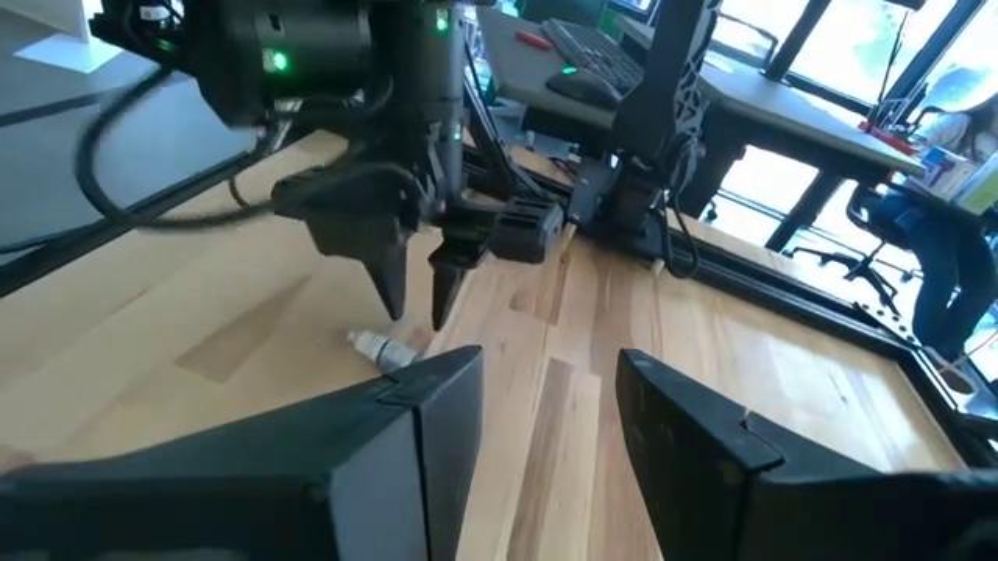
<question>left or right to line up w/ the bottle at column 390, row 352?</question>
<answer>left</answer>
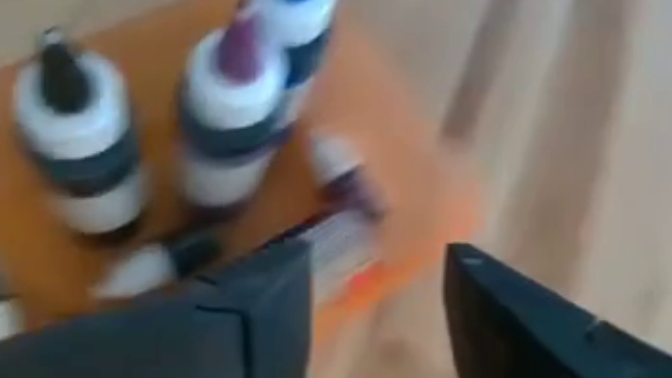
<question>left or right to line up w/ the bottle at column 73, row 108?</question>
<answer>left</answer>
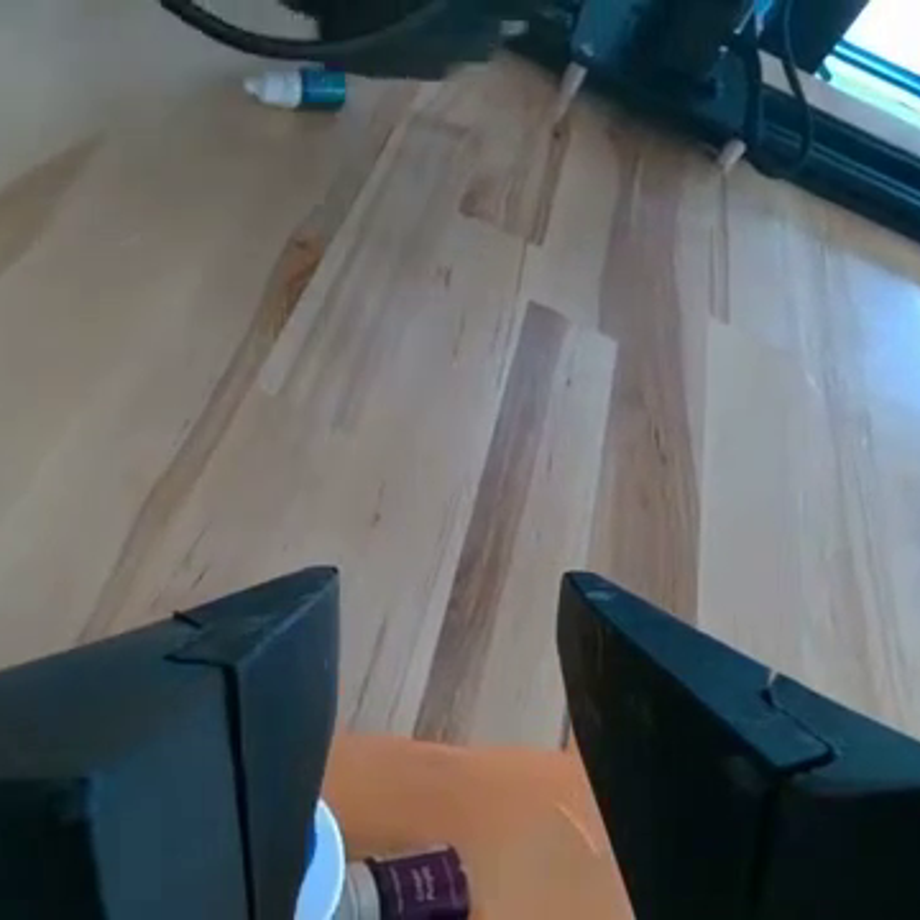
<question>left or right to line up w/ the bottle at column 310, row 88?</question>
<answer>left</answer>
